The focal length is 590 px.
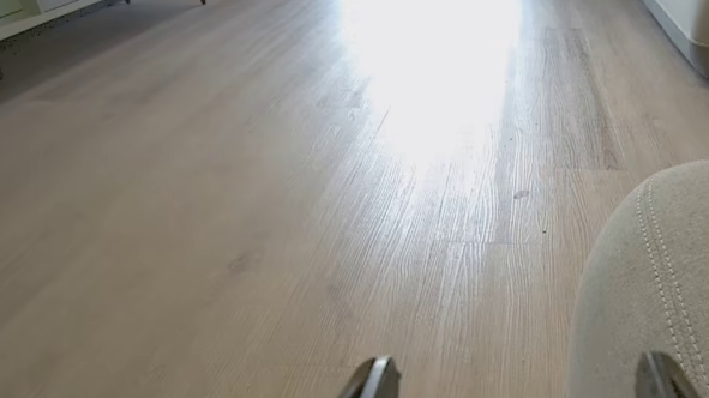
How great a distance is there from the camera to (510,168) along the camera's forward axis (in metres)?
1.17

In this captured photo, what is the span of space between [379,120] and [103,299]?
28.48 inches

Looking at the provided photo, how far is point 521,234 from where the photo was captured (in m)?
0.96

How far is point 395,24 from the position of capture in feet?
7.27

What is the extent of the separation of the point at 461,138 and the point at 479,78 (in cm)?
41.7

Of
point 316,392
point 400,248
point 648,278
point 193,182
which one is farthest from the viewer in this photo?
point 193,182

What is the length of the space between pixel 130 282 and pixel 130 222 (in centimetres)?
18.1

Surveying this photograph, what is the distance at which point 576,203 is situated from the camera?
40.65 inches

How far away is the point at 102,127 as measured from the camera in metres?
1.52

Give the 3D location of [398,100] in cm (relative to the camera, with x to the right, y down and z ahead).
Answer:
(11.4, -24.3, 155.0)

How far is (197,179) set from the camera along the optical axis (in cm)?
124.4

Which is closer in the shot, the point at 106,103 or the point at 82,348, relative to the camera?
the point at 82,348

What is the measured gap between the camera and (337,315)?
0.83m

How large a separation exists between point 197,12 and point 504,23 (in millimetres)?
1130

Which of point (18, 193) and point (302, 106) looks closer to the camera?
point (18, 193)

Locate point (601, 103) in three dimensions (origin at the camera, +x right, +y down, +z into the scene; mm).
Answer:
(610, -246, 1443)

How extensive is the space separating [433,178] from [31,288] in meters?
0.65

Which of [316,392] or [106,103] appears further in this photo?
[106,103]

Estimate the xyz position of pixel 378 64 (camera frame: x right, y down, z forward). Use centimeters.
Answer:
(7.6, -38.3, 181.5)

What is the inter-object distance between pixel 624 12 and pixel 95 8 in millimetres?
1961

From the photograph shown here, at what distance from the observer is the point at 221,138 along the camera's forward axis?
4.631ft

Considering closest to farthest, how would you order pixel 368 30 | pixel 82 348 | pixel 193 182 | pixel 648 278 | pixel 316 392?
pixel 648 278 < pixel 316 392 < pixel 82 348 < pixel 193 182 < pixel 368 30

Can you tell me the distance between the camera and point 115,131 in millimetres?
1503
